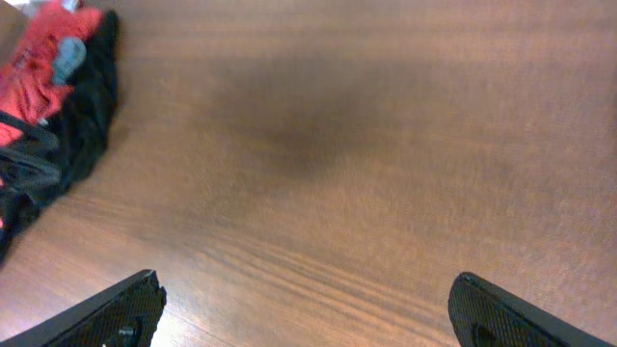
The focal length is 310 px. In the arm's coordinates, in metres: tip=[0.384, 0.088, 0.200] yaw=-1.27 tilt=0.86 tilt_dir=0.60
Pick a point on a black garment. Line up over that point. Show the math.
Black garment: pixel (40, 178)
Spot straight below the gripper: (383, 294)
Gap right in the image ~ -0.262 m
Gap up in the image ~ 0.088 m
Image right, in the arm's axes = (cos(yaw), sin(yaw)) = (cos(-1.27), sin(-1.27)) = (0.296, -0.955)
Image up, in the arm's axes = (-sin(yaw), cos(yaw)) = (0.955, 0.296)
Move = gap right * image right + gap up * image up = -0.262 * (0.296, -0.955) + 0.088 * (0.955, 0.296) = (0.006, 0.276) m
Goal = tip + move = (0.384, 0.088) + (0.006, 0.276) = (0.390, 0.364) m
Distance to move = sqrt(0.006**2 + 0.276**2) = 0.276 m
Already lined up (within 0.02 m)? 0.276 >= 0.02, so no
